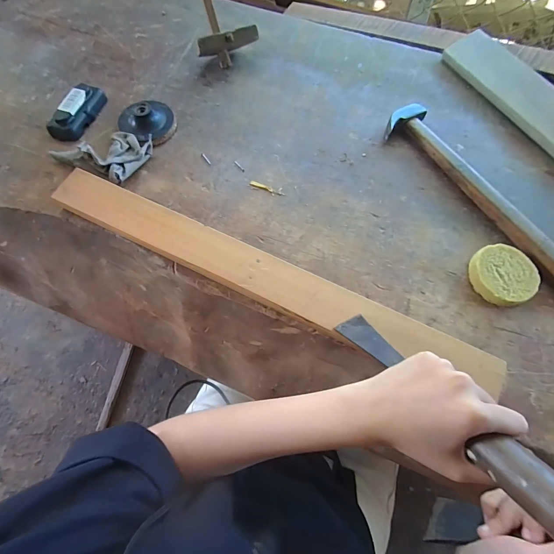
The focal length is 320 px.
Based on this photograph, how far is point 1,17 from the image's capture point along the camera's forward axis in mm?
588

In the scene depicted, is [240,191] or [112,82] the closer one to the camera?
[240,191]

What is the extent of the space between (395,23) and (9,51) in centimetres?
71.1

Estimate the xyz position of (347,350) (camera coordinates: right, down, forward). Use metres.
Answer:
(0.087, 0.091, 0.392)

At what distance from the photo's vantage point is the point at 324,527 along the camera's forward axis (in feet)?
1.058

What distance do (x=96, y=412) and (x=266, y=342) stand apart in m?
0.856

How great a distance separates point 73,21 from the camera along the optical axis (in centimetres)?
59.2

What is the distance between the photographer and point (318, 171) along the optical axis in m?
0.475

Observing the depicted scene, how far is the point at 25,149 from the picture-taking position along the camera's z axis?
1.585 feet

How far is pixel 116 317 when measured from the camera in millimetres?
512

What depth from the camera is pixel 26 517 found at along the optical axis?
19.1 centimetres

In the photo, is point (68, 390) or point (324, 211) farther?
point (68, 390)

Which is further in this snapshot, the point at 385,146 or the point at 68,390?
the point at 68,390

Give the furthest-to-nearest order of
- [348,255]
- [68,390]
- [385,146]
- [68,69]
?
[68,390] → [68,69] → [385,146] → [348,255]

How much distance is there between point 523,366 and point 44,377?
1.245m

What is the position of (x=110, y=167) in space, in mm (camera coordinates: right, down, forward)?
(-236, -155, 450)

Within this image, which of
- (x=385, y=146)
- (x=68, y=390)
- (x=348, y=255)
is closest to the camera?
(x=348, y=255)

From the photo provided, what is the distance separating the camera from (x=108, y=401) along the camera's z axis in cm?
98.9

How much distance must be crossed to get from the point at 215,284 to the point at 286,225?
0.422 ft

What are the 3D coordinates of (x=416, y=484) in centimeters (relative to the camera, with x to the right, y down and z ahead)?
(22.1, 32.9, 50.3)

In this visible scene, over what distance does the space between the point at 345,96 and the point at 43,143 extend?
1.590 feet

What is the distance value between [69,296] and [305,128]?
46.6cm

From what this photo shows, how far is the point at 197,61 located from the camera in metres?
0.549
